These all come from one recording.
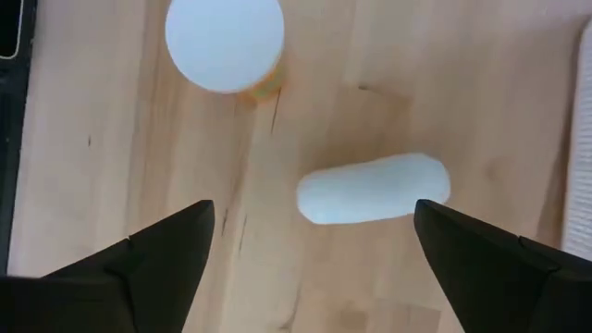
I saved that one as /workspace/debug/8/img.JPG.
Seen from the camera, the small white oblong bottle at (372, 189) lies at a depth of 7 in.
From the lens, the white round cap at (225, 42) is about 5 in away.
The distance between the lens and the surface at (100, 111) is 8 in.
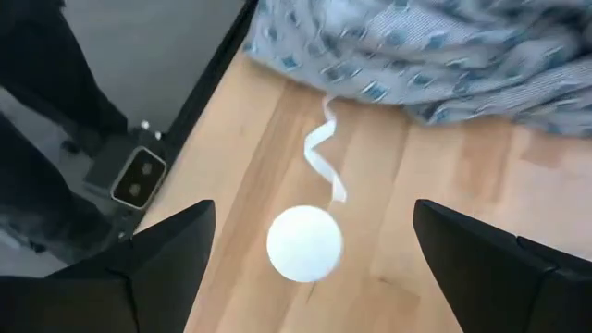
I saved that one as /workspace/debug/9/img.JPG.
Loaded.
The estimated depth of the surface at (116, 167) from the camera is 8 in.
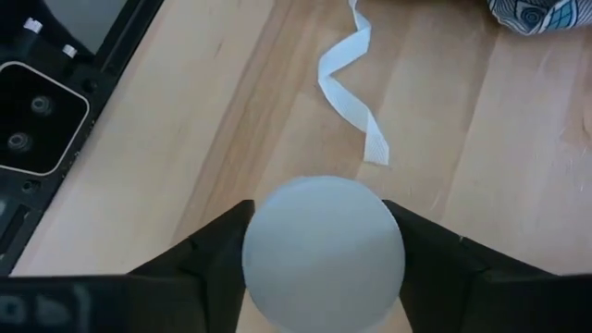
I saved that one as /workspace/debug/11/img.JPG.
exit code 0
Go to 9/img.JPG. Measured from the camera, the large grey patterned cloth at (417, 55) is 9 in away.
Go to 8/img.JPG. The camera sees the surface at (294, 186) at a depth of 8 in.
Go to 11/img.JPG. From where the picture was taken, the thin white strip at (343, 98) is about 6 in away.
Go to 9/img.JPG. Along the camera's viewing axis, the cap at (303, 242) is 8 in out.
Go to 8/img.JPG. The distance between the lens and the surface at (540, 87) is 7 in.
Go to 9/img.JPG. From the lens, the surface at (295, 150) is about 11 in away.
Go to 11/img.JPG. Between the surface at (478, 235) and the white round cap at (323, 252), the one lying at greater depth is the surface at (478, 235).
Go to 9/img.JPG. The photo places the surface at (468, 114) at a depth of 10 in.
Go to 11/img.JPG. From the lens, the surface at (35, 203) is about 6 in away.
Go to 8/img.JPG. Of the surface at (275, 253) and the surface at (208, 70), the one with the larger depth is the surface at (275, 253).
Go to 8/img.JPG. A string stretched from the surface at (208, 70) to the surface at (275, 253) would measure 5 in.
